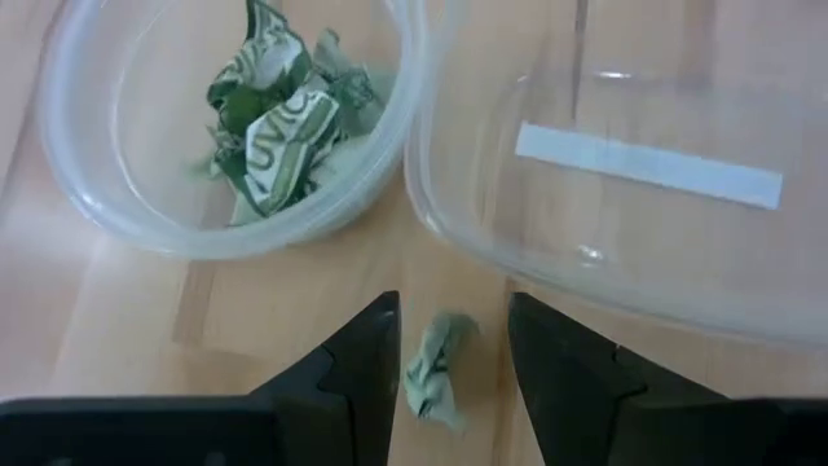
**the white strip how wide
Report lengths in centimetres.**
1.5 cm.

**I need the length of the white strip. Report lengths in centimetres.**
10.4 cm.

